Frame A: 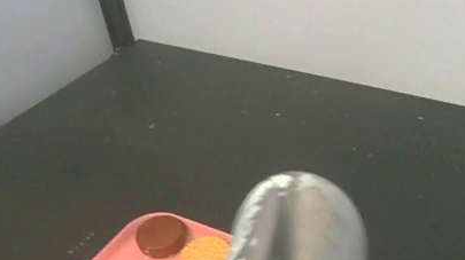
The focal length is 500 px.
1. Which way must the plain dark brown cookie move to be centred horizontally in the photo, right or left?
Right
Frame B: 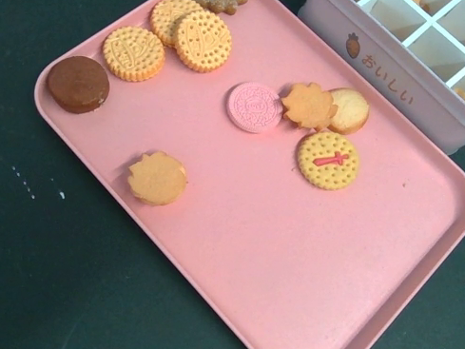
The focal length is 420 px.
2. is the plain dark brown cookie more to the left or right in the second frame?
Left
